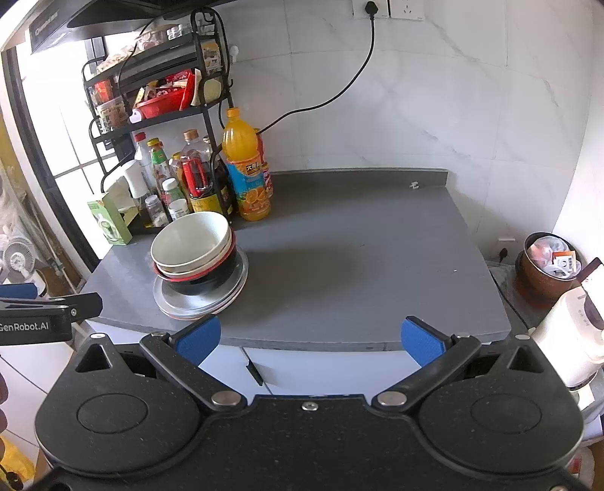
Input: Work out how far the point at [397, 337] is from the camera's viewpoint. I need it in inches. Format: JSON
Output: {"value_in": 17}
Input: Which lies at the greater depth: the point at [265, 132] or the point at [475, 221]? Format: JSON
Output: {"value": "point at [475, 221]"}
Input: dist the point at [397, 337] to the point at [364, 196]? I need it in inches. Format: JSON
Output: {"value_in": 17}
